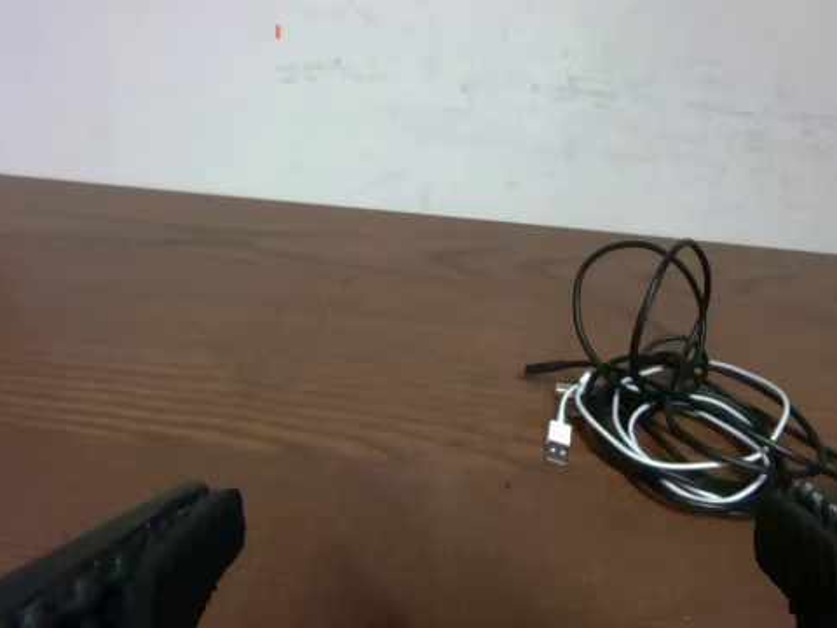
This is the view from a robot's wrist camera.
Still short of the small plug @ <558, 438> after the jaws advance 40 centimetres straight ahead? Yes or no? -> no
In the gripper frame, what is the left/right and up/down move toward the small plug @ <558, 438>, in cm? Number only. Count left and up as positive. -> (-3.3, -13.8)
